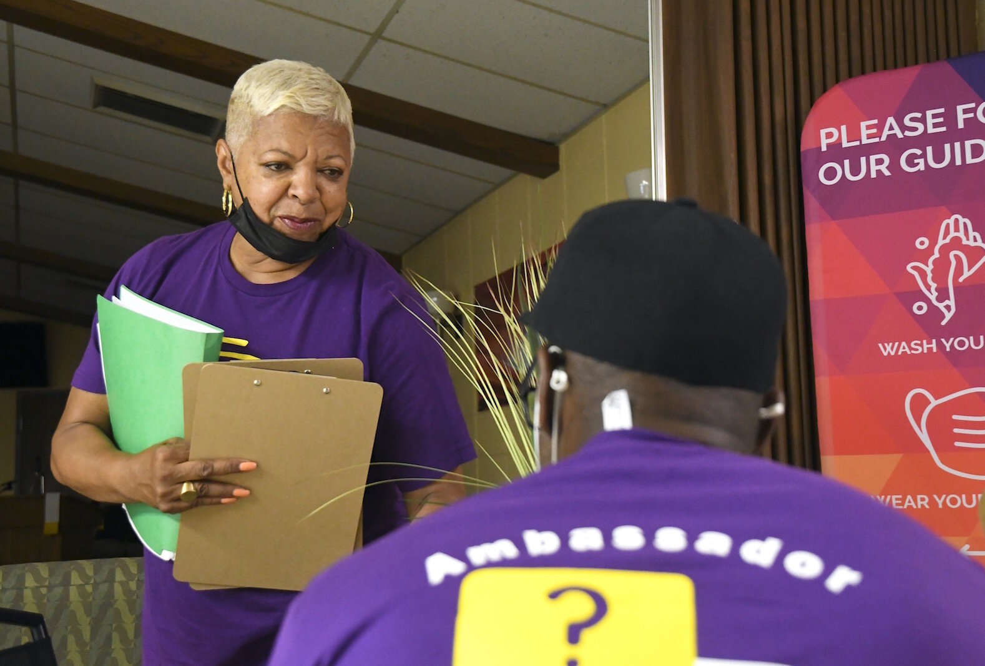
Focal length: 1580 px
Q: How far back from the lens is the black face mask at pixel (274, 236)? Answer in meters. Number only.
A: 1.88
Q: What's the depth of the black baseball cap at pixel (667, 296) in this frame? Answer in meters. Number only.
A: 1.21
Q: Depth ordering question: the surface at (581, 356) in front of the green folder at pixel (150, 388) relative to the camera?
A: Yes
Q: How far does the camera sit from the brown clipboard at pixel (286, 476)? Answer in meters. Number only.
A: 1.74
